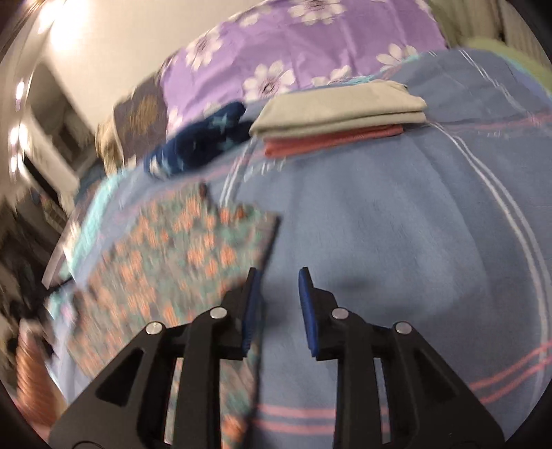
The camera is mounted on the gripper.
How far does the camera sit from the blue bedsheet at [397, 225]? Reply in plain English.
About 15.1 centimeters from the camera.

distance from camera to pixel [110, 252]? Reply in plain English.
38.1 centimeters or so.

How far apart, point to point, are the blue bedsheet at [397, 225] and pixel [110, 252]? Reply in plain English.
Close to 54.2 centimeters.

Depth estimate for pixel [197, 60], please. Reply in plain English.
The depth is 79.3 centimeters.

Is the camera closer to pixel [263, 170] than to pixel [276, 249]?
nope

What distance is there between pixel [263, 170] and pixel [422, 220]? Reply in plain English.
Looks like 21.5 centimeters.

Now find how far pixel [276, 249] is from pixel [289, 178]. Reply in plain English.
Roughly 10.0 centimeters in a straight line.

